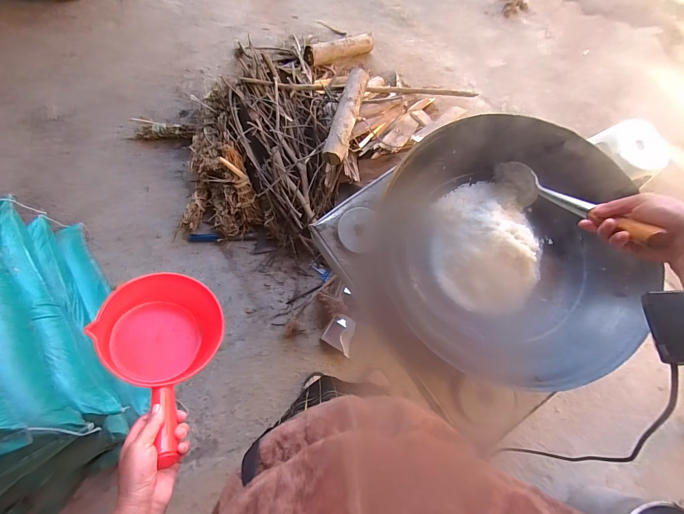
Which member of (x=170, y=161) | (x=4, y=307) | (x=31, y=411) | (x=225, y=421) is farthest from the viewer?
(x=170, y=161)

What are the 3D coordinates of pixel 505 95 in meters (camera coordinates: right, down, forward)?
(0.833, -0.820, 1.631)

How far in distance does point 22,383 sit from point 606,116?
232.6cm

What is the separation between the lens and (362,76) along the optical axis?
1.157 meters

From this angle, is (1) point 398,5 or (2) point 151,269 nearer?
(2) point 151,269

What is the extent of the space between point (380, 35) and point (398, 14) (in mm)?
215

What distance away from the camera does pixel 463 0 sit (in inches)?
72.63

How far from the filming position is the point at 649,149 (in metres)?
1.388

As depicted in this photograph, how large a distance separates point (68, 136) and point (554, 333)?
6.632ft

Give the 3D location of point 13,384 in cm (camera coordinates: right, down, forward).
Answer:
(-80.7, 31.3, 79.0)

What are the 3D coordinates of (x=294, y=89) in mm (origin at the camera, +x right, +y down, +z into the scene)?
(-182, -642, 1233)

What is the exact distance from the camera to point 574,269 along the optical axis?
67.2 centimetres

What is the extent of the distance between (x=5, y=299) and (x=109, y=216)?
1.739ft

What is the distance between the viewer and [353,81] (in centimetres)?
114.2

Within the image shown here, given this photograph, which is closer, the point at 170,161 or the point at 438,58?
the point at 170,161

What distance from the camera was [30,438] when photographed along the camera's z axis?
2.479 ft

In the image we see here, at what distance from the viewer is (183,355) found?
0.579 meters

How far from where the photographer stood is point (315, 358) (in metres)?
1.266

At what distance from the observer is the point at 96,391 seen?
3.135 feet

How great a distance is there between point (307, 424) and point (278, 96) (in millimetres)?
1169

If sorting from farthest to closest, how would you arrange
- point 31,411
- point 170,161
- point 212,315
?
point 170,161 > point 31,411 > point 212,315

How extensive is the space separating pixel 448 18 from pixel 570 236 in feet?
5.722

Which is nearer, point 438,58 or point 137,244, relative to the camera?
point 137,244
